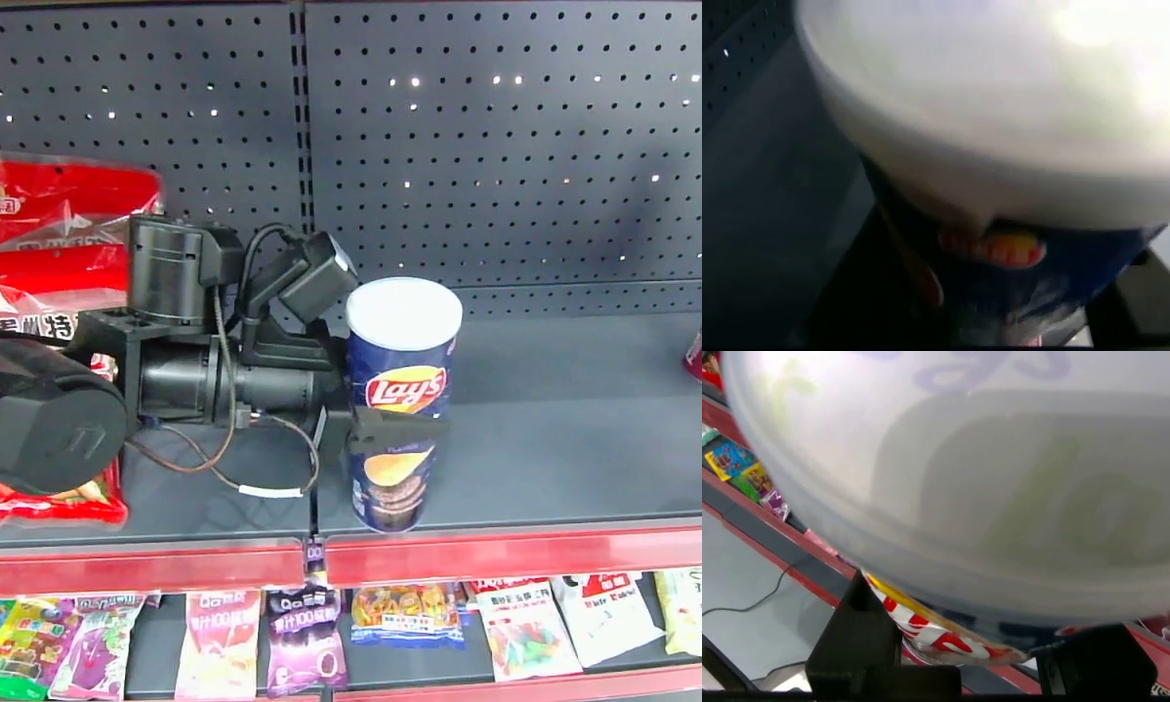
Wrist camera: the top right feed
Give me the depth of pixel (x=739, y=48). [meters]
About 0.357m

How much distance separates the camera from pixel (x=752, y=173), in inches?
About 11.3in

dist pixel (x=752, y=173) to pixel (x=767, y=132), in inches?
About 2.0in

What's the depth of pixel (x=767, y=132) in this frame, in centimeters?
About 31.7cm

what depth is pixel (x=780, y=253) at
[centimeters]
About 23.9cm

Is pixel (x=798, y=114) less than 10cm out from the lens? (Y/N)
N

